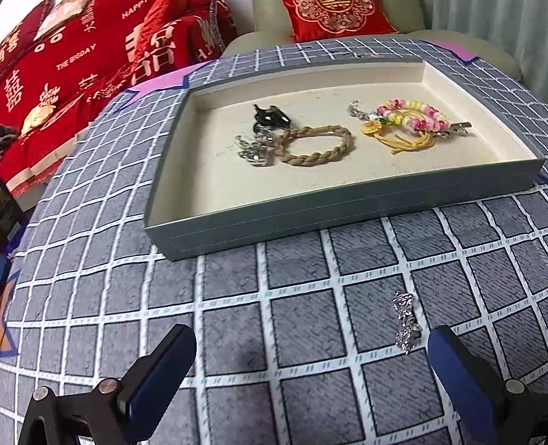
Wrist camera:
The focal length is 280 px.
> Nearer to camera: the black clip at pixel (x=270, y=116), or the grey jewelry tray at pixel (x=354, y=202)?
It's the grey jewelry tray.
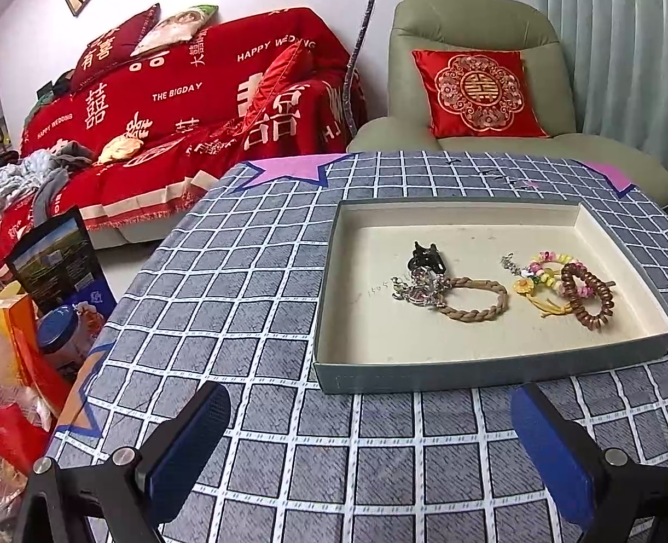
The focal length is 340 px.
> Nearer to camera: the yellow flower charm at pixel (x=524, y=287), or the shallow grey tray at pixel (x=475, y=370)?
It's the shallow grey tray.
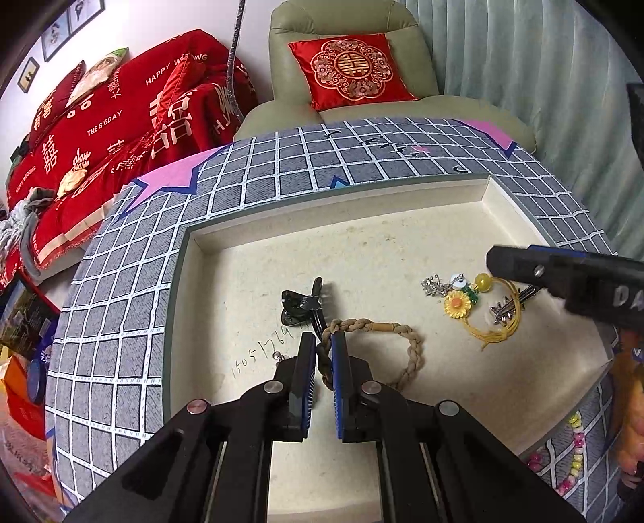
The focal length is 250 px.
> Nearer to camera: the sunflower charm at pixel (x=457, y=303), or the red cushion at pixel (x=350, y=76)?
It's the sunflower charm.
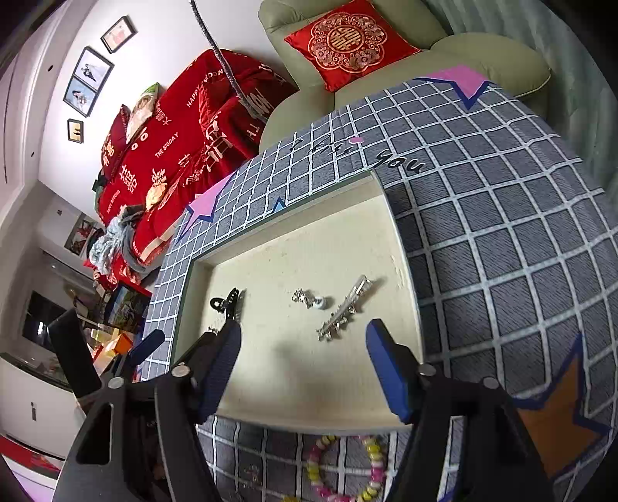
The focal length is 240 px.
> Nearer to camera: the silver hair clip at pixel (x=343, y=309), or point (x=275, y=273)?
It's the silver hair clip at pixel (x=343, y=309).
